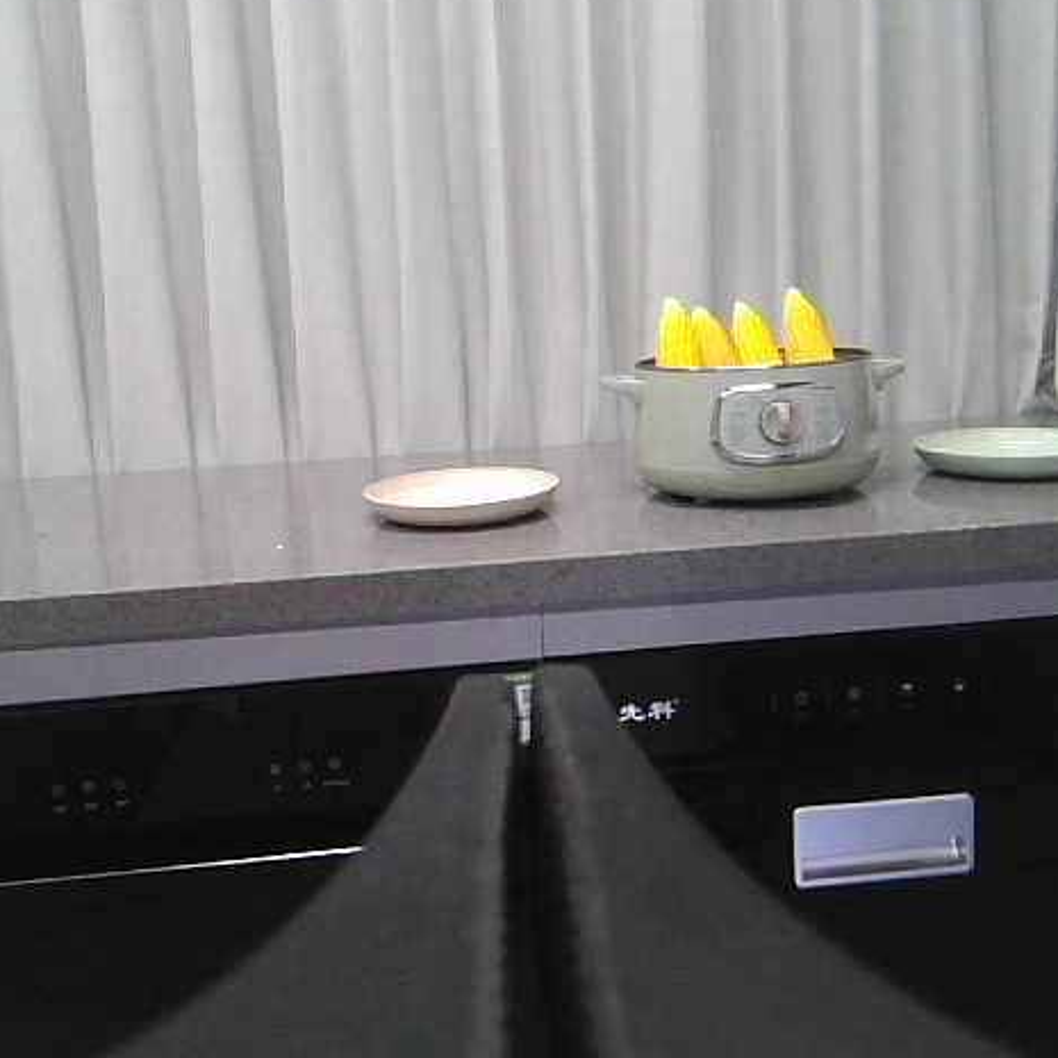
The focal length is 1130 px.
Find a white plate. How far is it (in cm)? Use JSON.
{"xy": [419, 510], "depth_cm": 103.9}
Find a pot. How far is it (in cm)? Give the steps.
Pixel: (754, 431)
Endpoints: (752, 365), (760, 499)
Apparent size = sqrt((760 - 752)**2 + (499 - 365)**2) = 134 px
Real size ~ 12.4 cm
Depth = focal length * real size / apparent size = 1130 * 12.4 / 134 = 104.6 cm
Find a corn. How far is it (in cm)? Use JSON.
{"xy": [749, 328], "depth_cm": 121.1}
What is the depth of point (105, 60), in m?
1.435
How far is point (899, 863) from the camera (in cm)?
100.7
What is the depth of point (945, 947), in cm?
102.5
